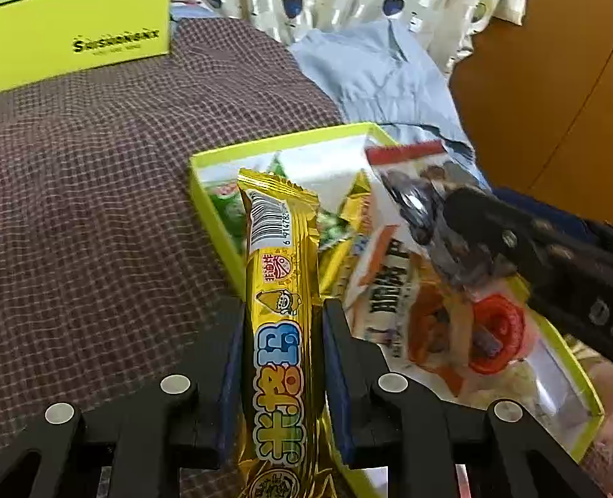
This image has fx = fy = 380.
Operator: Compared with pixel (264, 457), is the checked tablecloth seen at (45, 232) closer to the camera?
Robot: no
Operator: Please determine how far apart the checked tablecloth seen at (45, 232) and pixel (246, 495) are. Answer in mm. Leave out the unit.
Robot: 200
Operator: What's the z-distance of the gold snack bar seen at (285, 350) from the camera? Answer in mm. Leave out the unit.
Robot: 103
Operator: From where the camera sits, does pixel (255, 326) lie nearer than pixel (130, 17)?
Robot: yes
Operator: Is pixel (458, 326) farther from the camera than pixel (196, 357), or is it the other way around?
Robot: pixel (458, 326)
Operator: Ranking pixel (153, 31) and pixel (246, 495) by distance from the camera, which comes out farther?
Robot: pixel (153, 31)
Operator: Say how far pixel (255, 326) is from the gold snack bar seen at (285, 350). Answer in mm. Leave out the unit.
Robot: 11
